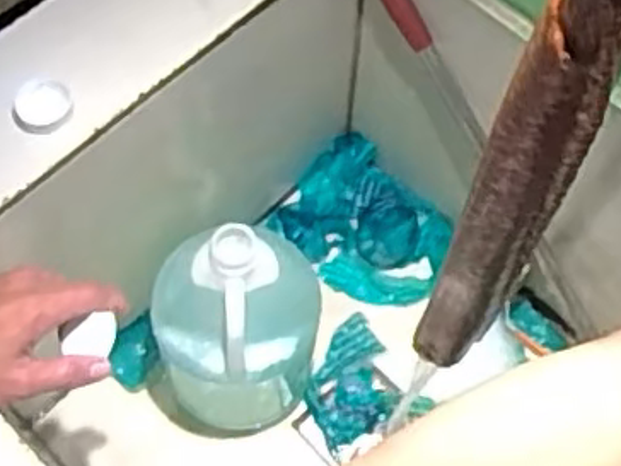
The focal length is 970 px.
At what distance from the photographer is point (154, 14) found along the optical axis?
0.767 meters

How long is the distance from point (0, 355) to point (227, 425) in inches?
15.68

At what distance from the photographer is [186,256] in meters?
0.846

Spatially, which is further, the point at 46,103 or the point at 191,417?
the point at 191,417

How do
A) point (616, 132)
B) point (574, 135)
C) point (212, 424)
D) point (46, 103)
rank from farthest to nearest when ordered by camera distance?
1. point (212, 424)
2. point (616, 132)
3. point (46, 103)
4. point (574, 135)

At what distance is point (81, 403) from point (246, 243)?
33.7 cm

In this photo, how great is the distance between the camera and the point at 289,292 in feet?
2.827

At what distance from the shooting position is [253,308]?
2.810 ft

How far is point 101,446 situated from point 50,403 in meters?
0.069

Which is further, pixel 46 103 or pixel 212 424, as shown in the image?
pixel 212 424

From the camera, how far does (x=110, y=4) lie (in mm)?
768

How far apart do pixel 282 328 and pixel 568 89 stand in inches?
20.76

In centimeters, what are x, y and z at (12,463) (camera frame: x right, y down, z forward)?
(-18.8, 14.5, 62.0)

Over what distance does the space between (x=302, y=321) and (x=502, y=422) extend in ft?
1.596

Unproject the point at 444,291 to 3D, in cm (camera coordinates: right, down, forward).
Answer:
(7.9, 3.4, 57.8)

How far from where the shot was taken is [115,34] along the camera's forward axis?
2.482 ft

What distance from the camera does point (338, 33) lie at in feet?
3.007

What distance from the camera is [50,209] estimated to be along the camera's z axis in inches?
31.34

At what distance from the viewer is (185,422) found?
992 mm

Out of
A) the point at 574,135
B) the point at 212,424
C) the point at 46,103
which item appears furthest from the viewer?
the point at 212,424

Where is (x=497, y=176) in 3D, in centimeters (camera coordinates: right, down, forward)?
(8.4, -2.6, 43.8)

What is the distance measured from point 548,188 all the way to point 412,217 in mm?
649
